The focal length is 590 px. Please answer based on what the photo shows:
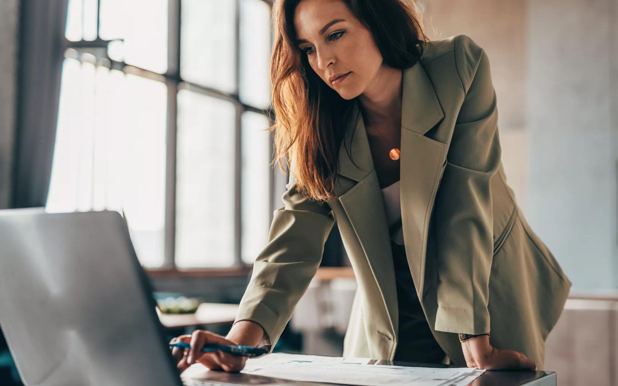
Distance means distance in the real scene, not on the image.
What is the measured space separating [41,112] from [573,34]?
19.4ft

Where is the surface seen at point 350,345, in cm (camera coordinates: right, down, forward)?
(9, 32, 123)

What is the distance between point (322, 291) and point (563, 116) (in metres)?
4.41

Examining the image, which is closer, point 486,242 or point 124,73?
point 486,242

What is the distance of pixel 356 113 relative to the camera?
1122 mm

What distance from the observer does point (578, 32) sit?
22.6 ft

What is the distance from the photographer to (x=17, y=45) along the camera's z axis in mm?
3756

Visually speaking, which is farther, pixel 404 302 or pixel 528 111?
pixel 528 111

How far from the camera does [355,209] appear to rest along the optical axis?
3.39 ft

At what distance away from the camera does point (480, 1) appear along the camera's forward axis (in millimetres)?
7691

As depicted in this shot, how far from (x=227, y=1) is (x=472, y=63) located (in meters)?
5.62

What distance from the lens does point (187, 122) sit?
220 inches

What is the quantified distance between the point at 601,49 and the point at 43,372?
7359 millimetres

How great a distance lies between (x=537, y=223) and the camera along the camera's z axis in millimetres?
7074

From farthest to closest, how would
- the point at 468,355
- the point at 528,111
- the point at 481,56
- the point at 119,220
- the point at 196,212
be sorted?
the point at 528,111, the point at 196,212, the point at 481,56, the point at 468,355, the point at 119,220

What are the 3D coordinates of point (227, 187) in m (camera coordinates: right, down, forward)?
(-0.85, -0.06, 6.16)

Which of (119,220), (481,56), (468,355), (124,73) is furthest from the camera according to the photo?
(124,73)

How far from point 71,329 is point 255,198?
20.1 ft

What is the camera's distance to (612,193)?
6.68 meters

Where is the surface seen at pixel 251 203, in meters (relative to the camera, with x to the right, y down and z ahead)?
(-0.64, 0.12, 6.61)

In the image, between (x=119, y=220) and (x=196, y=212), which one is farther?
(x=196, y=212)

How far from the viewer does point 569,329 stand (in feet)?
9.21

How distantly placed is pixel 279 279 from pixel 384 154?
0.33 metres
